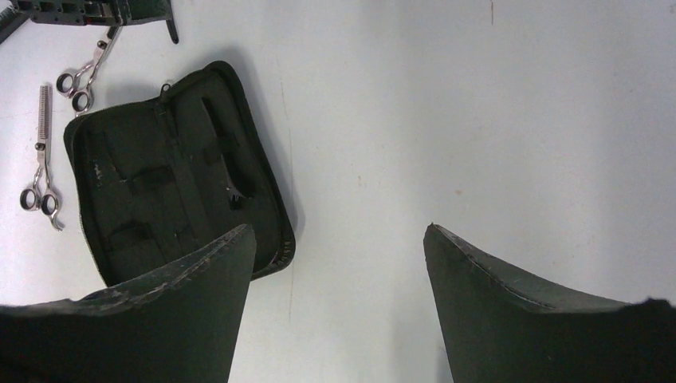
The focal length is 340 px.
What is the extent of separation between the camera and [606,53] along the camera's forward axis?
0.29 m

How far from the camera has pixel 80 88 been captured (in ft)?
1.27

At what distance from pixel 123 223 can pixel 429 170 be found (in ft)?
0.98

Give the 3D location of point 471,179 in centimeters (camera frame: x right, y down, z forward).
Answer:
(11.7, -1.2, 30.5)

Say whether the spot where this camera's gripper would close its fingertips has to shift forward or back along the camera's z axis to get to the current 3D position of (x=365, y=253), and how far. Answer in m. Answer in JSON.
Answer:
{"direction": "forward", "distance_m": 0.171}

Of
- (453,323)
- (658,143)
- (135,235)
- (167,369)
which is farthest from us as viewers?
(135,235)

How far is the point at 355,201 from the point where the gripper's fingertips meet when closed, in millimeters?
175

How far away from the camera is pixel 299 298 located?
331mm

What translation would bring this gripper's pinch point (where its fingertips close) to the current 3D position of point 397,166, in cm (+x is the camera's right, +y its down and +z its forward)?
(5.3, -4.2, 16.8)

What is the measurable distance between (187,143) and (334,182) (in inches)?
6.02

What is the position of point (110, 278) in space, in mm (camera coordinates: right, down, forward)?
(-218, 80, 322)

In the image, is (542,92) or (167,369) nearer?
(167,369)

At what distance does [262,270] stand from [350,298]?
0.282 ft

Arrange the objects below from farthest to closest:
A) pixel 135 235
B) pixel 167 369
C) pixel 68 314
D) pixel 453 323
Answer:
pixel 135 235 > pixel 453 323 > pixel 167 369 > pixel 68 314

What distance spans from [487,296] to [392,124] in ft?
0.82

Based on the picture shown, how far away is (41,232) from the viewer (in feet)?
1.28

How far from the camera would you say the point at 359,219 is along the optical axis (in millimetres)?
323

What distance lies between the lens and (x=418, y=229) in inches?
12.30

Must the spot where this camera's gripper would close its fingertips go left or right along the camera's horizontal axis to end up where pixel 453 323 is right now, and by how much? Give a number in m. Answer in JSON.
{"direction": "right", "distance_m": 0.038}

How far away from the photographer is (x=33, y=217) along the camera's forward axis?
0.39 metres

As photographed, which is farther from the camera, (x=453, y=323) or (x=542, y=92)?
(x=542, y=92)

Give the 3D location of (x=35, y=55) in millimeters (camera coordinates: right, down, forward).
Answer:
(-360, -162, 400)

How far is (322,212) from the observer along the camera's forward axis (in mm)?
329

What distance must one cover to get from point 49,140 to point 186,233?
214 millimetres

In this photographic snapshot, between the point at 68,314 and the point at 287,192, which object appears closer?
the point at 68,314

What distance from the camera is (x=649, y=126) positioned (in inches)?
11.04

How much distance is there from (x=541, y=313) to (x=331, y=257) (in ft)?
0.89
